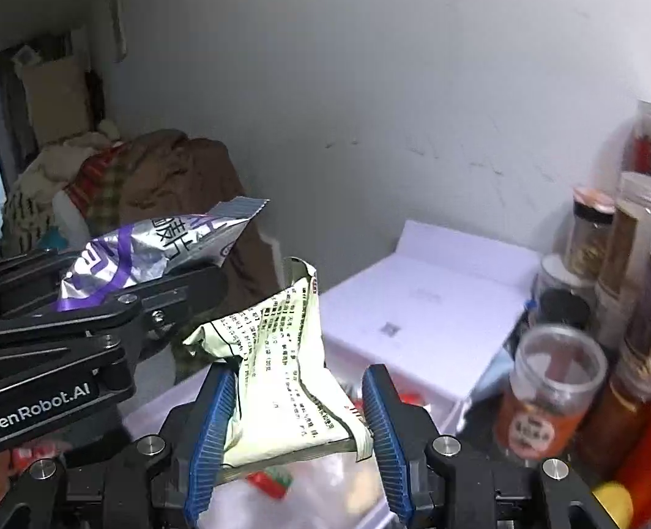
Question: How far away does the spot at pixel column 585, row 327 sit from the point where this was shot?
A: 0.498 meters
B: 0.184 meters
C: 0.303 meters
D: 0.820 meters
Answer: C

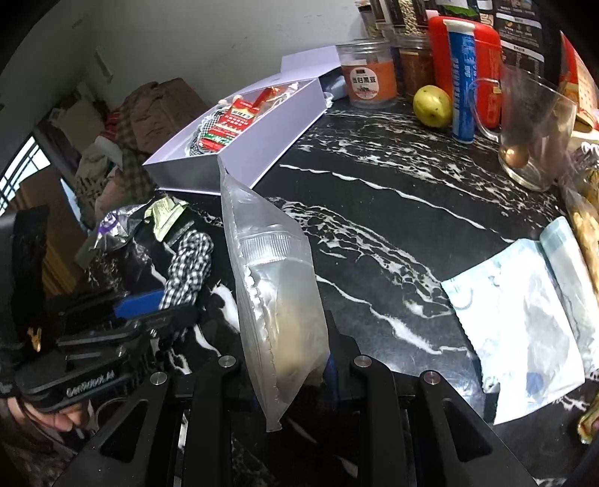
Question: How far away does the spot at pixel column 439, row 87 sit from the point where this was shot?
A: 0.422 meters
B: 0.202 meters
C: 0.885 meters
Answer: B

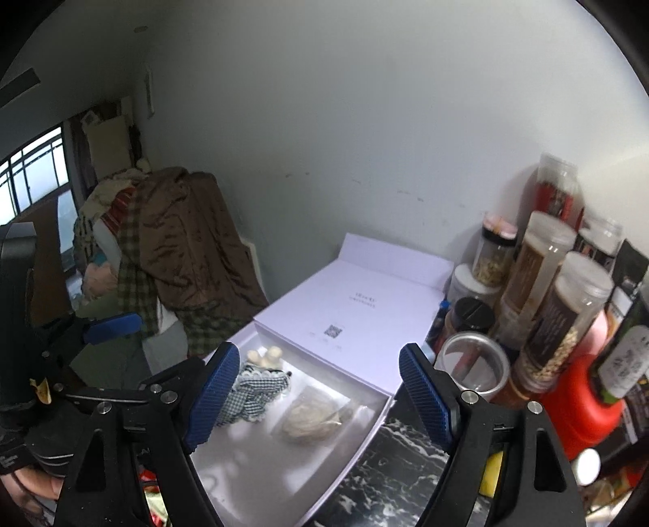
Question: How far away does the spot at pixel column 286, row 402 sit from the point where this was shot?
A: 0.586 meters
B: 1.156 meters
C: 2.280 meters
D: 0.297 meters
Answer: D

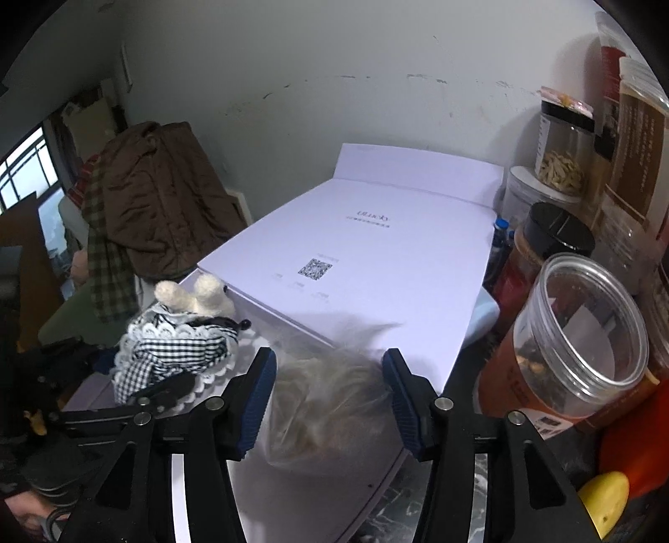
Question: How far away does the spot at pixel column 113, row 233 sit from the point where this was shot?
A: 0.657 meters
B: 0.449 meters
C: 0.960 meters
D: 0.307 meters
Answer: B

